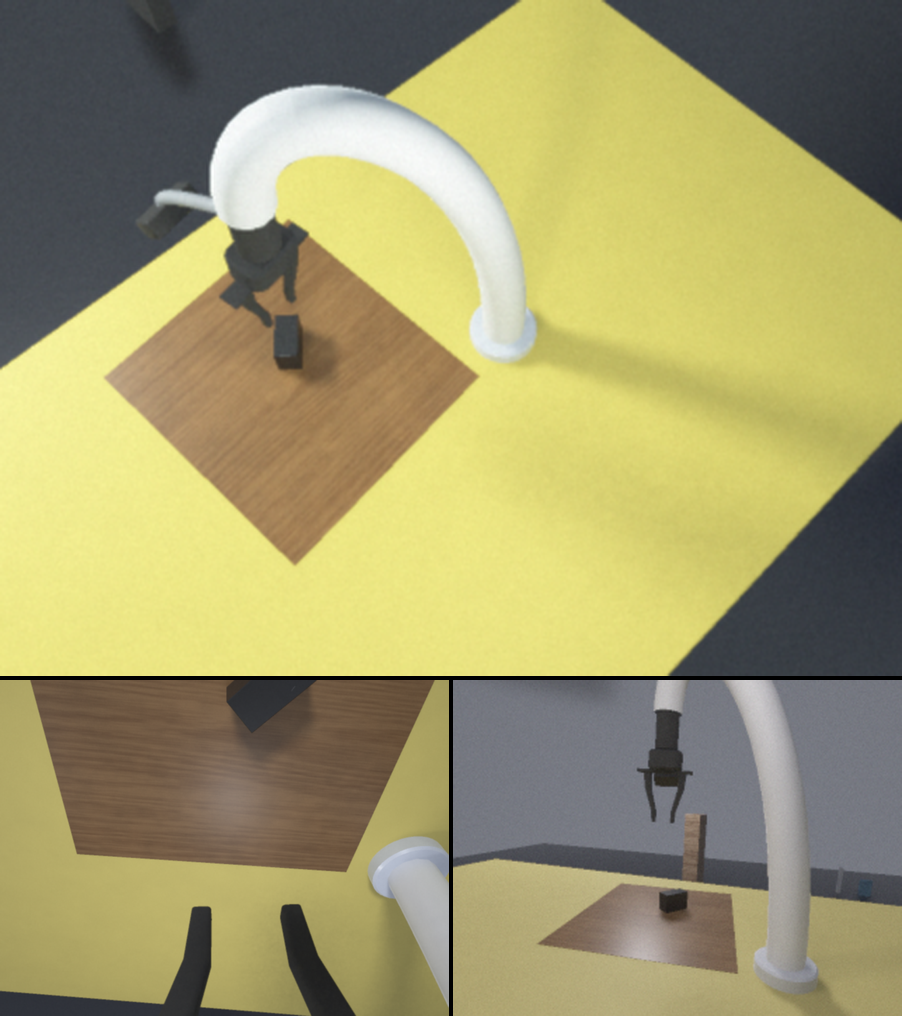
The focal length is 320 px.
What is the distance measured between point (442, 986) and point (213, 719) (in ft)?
1.02

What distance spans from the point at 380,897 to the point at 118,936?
1.296 ft

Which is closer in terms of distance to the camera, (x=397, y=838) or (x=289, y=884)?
(x=397, y=838)

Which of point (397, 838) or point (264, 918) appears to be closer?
point (397, 838)

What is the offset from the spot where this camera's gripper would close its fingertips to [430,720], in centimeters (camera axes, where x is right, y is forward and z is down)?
(17.8, 15.2, -14.5)

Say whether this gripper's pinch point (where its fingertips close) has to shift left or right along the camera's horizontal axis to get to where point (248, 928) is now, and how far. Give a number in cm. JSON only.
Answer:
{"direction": "right", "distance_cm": 2.8}

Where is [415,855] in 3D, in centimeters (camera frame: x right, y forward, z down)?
(22.0, 37.2, 0.9)

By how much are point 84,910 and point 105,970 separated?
164mm

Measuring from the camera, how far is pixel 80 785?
1.104 ft

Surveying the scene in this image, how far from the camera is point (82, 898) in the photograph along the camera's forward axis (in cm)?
45.0

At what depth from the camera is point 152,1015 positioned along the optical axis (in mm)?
2400

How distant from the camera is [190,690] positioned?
0.911 ft

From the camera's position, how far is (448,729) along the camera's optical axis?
30.0cm

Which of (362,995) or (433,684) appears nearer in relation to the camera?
(433,684)

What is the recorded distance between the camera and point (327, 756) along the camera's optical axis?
31.6cm

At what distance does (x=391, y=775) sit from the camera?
1.080ft

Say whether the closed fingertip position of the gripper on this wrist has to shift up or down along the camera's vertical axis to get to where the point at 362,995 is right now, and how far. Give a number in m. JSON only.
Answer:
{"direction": "down", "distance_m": 0.261}

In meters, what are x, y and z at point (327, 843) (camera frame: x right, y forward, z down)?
(0.122, 0.386, -0.006)

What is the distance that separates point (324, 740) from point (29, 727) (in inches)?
10.80

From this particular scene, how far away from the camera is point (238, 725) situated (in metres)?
0.30

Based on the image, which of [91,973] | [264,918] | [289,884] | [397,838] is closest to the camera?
[397,838]

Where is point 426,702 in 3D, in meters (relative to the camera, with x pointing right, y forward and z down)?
(0.178, 0.285, -0.128)

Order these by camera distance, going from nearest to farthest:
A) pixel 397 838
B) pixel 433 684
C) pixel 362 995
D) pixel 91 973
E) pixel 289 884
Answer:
1. pixel 433 684
2. pixel 397 838
3. pixel 289 884
4. pixel 91 973
5. pixel 362 995

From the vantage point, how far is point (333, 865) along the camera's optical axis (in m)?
0.41

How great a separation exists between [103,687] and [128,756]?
0.205ft

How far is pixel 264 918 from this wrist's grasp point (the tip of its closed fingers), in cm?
34.7

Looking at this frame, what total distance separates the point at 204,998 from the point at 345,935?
31.1 centimetres
